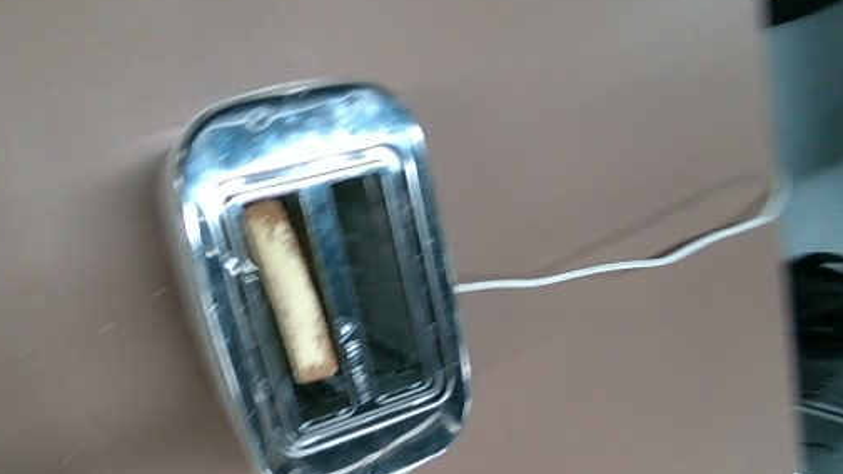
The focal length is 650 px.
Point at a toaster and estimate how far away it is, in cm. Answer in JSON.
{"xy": [321, 312], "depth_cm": 39.0}
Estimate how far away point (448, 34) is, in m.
0.570
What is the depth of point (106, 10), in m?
0.475
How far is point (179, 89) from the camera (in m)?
0.500
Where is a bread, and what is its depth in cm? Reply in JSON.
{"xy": [289, 287], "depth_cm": 37.6}
